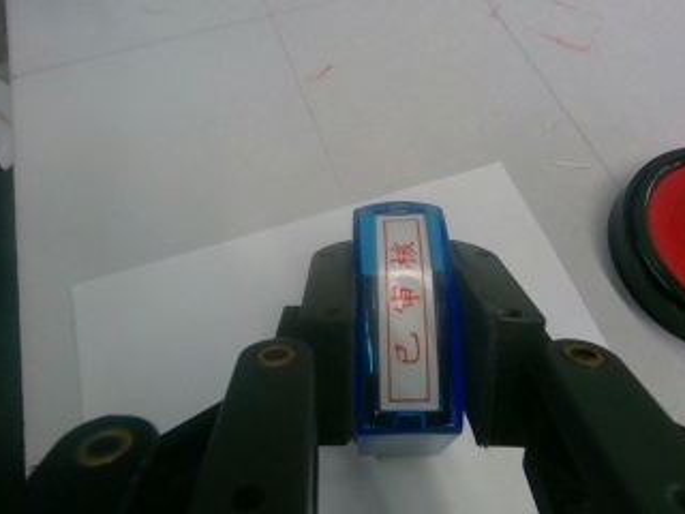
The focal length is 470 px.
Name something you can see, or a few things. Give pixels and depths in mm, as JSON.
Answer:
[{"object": "translucent blue plastic rectangular stamp", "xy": [405, 326], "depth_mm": 74}]

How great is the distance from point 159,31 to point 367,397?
0.616 ft

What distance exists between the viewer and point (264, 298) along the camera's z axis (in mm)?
145

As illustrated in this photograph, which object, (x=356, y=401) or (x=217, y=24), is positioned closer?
(x=356, y=401)

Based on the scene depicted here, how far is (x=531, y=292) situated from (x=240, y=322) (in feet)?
0.296

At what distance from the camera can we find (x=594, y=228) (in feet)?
0.498

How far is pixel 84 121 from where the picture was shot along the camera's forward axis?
0.583ft

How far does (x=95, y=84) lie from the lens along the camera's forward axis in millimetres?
185

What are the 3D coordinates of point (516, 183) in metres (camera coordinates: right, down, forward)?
(0.061, -0.026, 0.160)

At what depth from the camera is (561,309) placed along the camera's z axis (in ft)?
0.460

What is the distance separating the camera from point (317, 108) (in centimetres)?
17.7

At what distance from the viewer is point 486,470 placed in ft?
0.401

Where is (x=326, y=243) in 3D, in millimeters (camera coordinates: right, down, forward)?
(-5, -5, 153)

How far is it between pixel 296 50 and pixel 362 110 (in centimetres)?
4.2

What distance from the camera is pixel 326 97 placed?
7.05 inches

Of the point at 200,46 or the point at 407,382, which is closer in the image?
the point at 407,382

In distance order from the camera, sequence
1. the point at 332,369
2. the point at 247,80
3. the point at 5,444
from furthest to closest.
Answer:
the point at 247,80 > the point at 5,444 > the point at 332,369

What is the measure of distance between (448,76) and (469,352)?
0.454 feet
